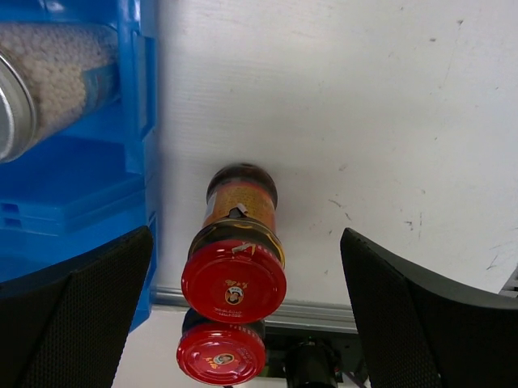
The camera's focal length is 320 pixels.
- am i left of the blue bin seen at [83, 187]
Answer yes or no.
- no
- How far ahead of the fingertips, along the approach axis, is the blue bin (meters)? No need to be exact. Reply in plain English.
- Close to 0.06 m.
